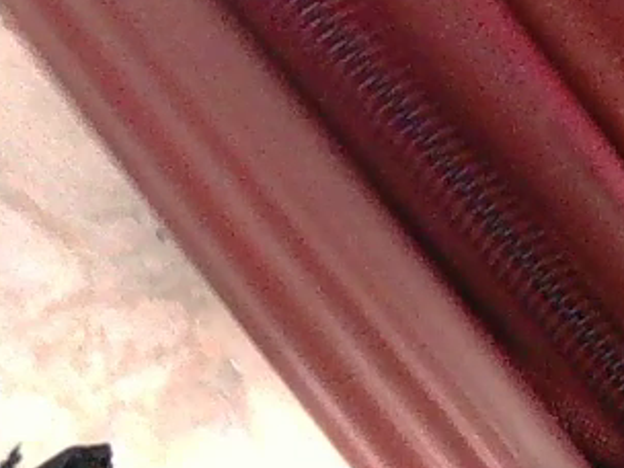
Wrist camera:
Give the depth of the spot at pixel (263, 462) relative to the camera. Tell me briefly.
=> Close to 19.8 cm.
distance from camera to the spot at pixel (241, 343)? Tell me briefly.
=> Somewhere near 20.2 cm.
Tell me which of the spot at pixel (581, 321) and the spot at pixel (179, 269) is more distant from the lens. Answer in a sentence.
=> The farther one is the spot at pixel (179, 269).
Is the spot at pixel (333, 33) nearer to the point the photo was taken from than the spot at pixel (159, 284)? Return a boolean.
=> true
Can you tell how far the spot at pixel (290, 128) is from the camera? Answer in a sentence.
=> I'd estimate 8.6 cm.
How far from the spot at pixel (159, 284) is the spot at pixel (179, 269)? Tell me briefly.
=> About 0.6 cm apart.
